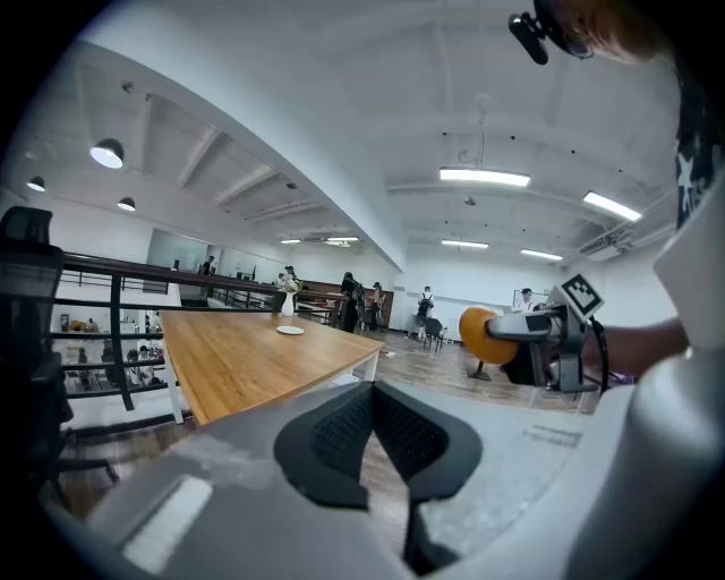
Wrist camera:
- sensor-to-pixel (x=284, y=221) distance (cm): 587
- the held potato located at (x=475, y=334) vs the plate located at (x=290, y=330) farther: plate
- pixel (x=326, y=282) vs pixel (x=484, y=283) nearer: pixel (x=484, y=283)
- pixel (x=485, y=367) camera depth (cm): 295
